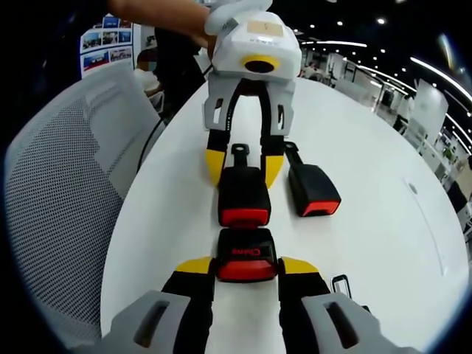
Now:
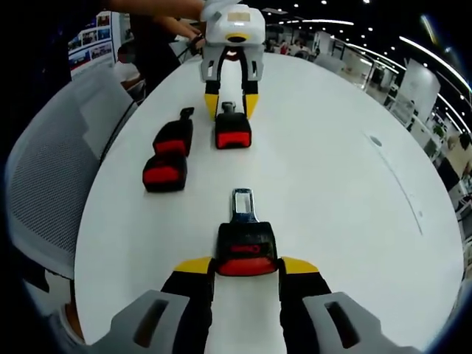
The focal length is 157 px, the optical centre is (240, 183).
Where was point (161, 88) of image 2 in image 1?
[192, 106]
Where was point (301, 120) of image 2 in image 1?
[360, 172]
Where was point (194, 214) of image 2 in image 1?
hidden
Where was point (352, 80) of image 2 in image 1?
[365, 104]
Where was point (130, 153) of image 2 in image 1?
[167, 203]
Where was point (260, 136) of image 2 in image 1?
hidden
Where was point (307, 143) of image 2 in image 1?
[372, 203]
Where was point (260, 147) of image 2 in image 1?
[339, 212]
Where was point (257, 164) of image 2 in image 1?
[340, 236]
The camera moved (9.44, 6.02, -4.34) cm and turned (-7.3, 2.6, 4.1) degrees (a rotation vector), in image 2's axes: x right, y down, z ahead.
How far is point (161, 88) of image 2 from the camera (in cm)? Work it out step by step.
In image 1: (192, 106)
Lens distortion: too large to triangulate
Depth ≈ 41.9 cm
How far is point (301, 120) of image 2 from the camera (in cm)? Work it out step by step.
In image 1: (360, 172)
Lens distortion: too large to triangulate
Depth ≈ 28.6 cm
